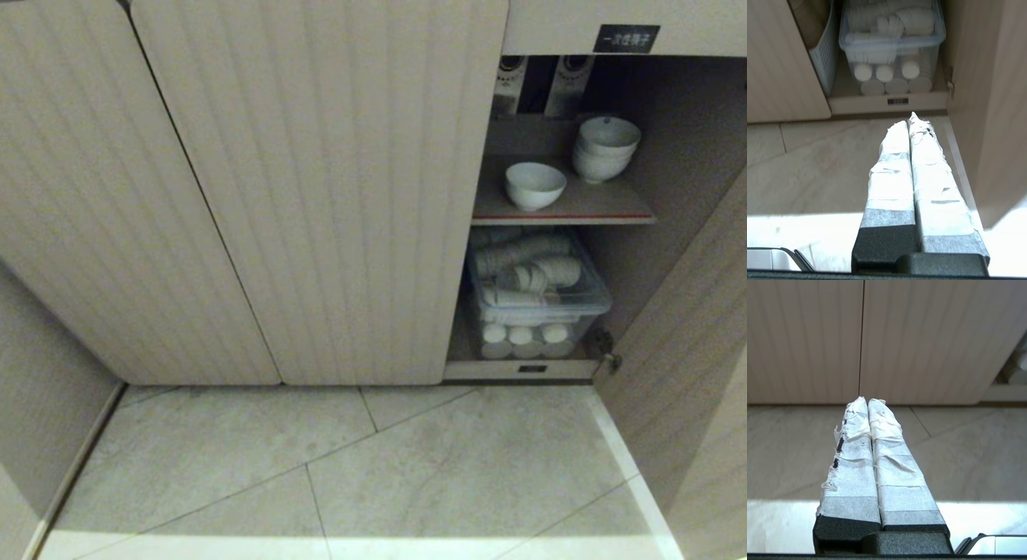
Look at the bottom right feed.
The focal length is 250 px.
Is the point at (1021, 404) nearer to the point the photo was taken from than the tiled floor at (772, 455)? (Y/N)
N
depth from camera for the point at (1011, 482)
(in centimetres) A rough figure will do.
Around 86 centimetres.
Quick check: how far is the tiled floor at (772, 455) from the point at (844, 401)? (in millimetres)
They're about 310 millimetres apart.
